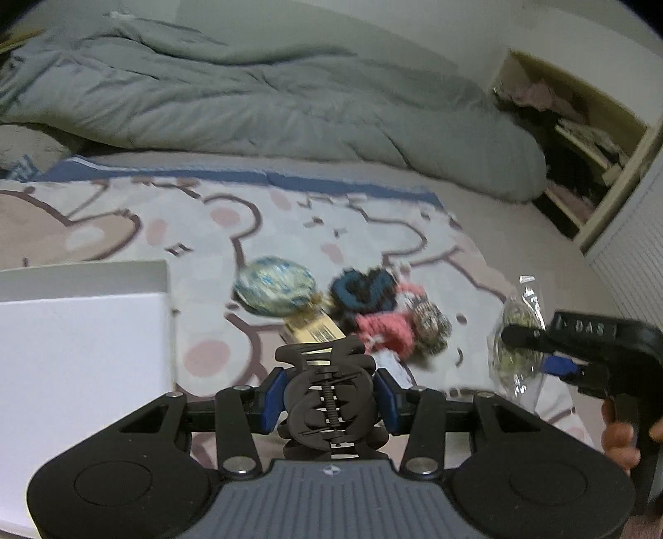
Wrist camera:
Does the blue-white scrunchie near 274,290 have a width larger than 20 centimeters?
no
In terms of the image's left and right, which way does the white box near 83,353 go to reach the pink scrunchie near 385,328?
right
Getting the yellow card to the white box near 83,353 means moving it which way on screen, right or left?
left
